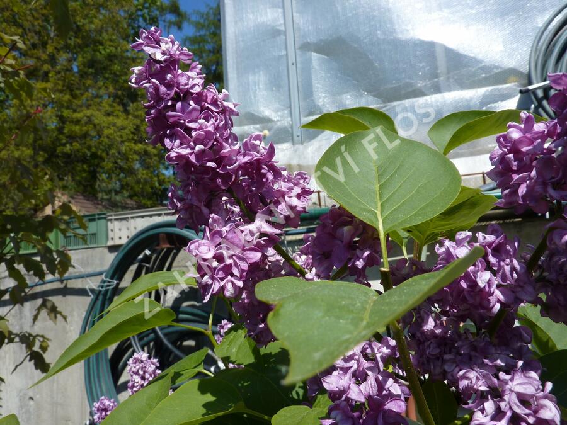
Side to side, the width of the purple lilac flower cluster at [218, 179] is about 7.1cm.
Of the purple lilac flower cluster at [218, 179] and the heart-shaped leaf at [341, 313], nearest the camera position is the heart-shaped leaf.
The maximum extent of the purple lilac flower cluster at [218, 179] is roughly 21.0cm.
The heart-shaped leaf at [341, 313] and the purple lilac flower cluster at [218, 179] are 19.6cm apart.
